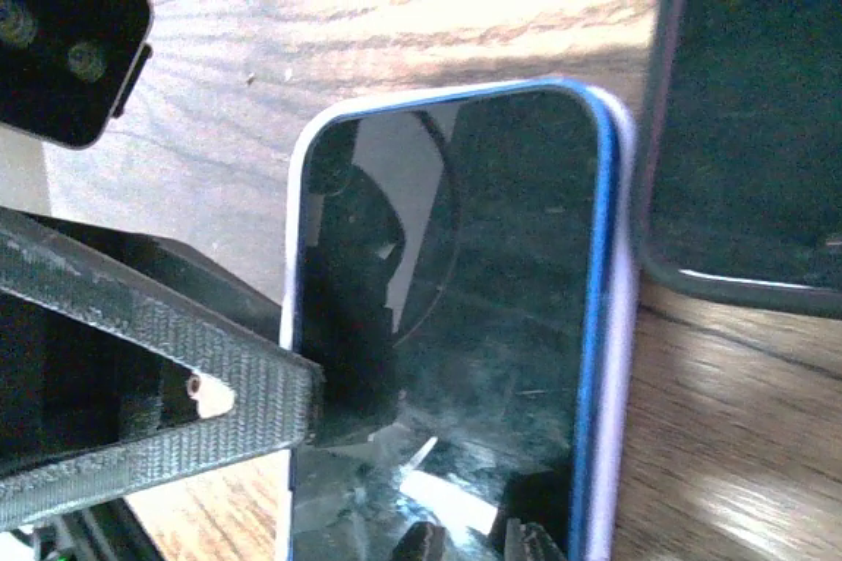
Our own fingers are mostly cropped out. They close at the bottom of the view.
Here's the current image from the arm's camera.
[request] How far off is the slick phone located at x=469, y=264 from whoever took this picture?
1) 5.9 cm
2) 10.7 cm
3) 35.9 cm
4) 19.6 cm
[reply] 2
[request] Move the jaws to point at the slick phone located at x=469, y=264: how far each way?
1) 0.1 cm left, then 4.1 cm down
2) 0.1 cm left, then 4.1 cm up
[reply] 2
